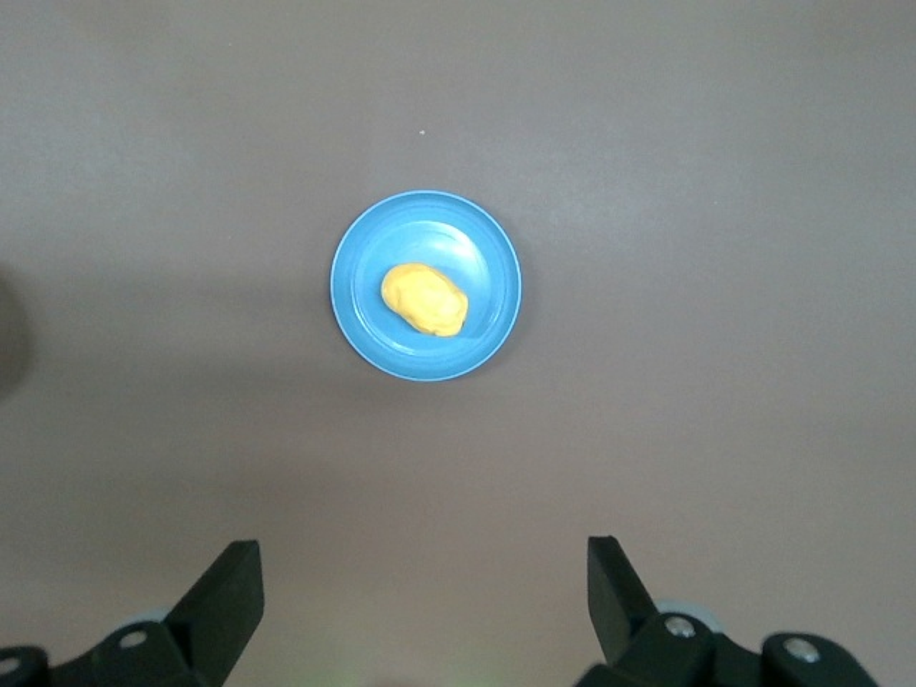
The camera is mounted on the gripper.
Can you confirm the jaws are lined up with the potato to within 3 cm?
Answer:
No.
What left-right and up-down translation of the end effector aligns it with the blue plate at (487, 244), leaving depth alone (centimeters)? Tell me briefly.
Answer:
Just 4.1 cm to the right and 11.6 cm up.
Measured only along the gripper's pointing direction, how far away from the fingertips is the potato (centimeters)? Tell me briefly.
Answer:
Around 38.6 cm to go.
